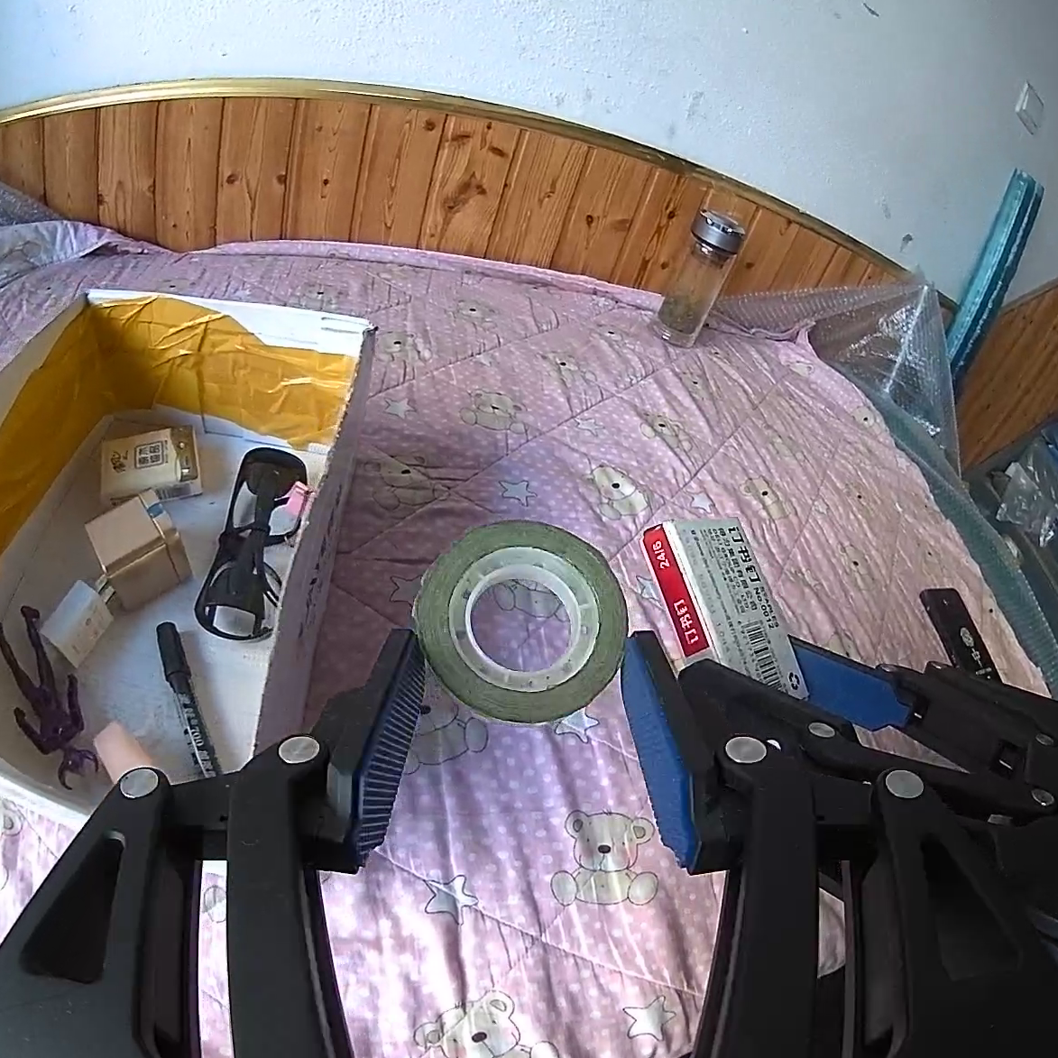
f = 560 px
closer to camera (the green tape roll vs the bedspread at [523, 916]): The green tape roll.
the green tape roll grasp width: 4.6 cm.
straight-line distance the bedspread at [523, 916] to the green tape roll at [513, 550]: 22.0 cm.
